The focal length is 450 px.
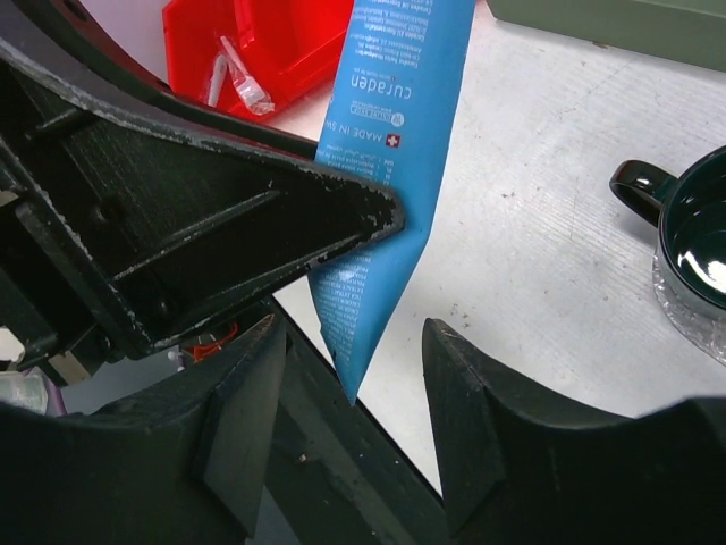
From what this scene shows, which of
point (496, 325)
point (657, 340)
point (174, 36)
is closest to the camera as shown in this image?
point (657, 340)

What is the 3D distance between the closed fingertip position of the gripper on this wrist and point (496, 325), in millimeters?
225

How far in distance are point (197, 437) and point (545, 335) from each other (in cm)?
30.3

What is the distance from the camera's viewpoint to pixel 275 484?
1.424 feet

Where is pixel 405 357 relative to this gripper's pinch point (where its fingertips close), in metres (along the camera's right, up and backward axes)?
(0.041, -0.055, -0.233)

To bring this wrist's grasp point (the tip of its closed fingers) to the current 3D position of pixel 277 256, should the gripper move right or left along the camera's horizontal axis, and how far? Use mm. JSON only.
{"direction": "left", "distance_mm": 21}

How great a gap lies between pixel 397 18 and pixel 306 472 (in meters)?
0.399

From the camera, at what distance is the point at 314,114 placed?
0.481 meters

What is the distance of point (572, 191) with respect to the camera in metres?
0.331

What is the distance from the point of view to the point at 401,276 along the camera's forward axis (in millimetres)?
136

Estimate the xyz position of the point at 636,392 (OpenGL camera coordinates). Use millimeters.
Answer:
(181, -80, -290)

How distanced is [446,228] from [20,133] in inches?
12.47

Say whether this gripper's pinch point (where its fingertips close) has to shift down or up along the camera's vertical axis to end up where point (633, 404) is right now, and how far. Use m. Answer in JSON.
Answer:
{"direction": "down", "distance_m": 0.069}

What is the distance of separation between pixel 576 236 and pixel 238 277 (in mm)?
276

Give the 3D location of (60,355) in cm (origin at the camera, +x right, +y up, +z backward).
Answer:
(-7.4, -2.1, -10.8)

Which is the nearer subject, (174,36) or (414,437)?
(414,437)

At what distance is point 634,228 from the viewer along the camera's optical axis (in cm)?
30.6

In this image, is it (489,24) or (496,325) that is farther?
(489,24)

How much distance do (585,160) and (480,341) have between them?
157 mm

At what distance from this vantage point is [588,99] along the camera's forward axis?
0.335 meters

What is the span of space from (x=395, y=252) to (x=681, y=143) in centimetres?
27.7

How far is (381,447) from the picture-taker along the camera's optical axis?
380 mm

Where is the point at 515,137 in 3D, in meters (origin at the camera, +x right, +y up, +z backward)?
(0.126, 0.108, -0.361)

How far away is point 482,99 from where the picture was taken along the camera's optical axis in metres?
0.381

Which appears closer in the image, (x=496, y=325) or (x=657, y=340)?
(x=657, y=340)

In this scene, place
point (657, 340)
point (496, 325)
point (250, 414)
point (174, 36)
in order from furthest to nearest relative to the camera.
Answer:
point (174, 36) > point (496, 325) > point (657, 340) > point (250, 414)

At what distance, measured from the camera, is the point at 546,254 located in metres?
0.334
